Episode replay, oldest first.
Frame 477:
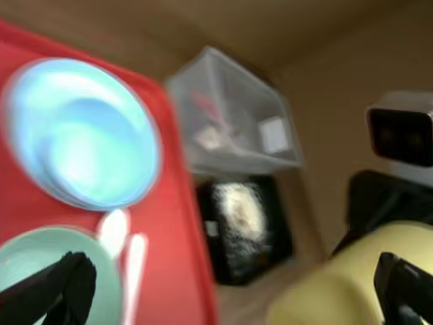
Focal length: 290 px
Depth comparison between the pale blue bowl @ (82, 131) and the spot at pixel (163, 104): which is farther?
The spot at pixel (163, 104).
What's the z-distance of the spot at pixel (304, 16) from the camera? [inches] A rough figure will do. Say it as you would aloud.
Thirty inches.
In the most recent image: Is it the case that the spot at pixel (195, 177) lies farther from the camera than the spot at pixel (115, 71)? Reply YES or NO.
YES.
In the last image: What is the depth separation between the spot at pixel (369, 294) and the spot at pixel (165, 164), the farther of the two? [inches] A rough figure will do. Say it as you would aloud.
Fourteen inches.
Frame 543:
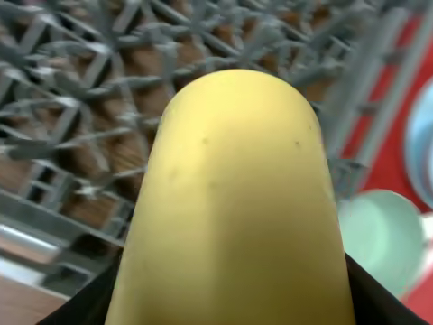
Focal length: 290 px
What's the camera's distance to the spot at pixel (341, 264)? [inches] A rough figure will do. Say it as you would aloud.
Three inches.
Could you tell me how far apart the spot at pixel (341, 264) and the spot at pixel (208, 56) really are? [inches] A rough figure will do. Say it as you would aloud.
Nine inches.
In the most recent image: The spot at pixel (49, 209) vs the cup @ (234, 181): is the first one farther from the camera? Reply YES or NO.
YES.
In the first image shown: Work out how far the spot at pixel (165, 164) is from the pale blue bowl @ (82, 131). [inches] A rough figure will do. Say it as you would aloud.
Five inches.
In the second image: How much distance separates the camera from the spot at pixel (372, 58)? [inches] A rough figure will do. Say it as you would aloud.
Ten inches.
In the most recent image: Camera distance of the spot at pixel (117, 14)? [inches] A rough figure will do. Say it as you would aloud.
Ten inches.
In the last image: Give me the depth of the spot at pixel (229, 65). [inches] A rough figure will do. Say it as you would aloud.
Eleven inches.
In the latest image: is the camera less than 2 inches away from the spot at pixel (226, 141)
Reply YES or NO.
NO.
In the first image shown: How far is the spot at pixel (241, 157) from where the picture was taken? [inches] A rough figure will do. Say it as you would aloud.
Nineteen inches.
